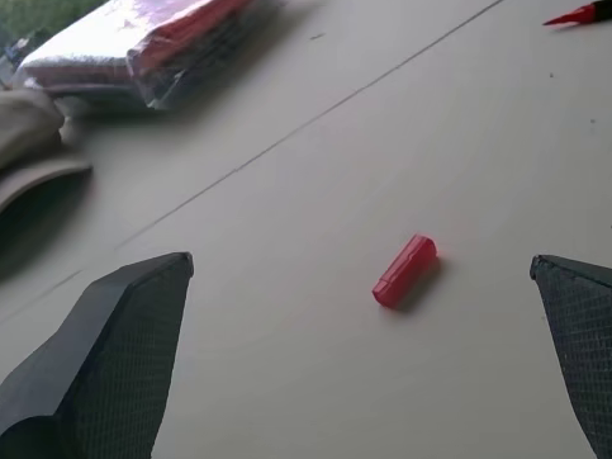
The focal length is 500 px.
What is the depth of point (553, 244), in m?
0.181
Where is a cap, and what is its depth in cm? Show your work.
Position in the image: (404, 270)
Endpoints: (379, 301), (432, 241)
Apparent size = √((432 - 379)² + (301 - 241)²) = 80 px
Real size ≈ 3.1 cm
Depth = focal length × real size / apparent size = 500 × 3.1 / 80 = 19.4 cm
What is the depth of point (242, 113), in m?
0.360
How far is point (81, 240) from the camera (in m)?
0.323
